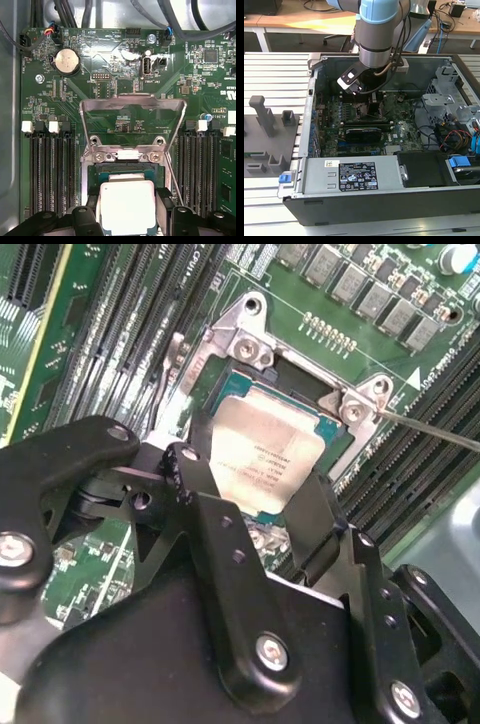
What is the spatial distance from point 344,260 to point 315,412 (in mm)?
51

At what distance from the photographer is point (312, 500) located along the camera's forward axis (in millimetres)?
143

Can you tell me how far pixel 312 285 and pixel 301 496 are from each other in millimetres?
75

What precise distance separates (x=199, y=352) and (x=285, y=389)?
0.113ft

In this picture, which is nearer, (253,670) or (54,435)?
(253,670)

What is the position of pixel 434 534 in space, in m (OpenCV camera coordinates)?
(0.089, 0.023, 0.182)

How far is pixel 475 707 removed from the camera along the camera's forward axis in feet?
0.283

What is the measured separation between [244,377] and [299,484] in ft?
0.159

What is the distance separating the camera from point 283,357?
14.3cm

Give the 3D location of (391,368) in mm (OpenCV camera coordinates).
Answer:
(56, -43, 147)

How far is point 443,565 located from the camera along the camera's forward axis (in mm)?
171

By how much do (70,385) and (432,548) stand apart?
0.550ft

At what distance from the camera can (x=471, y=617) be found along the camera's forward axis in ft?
0.488

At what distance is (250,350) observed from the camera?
0.138 m

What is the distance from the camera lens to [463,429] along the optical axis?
0.515 ft

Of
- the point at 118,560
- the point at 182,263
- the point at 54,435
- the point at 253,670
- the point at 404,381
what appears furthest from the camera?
the point at 118,560

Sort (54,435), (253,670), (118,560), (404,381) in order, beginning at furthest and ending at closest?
(118,560) > (404,381) > (54,435) > (253,670)

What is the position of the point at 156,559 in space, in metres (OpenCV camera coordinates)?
(-0.021, 0.019, 0.098)

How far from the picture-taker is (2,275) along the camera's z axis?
0.129 metres

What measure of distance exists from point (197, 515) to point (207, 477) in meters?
0.021

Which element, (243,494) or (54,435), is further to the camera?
(243,494)

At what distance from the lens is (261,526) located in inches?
7.00

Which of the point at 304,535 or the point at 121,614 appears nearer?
the point at 121,614
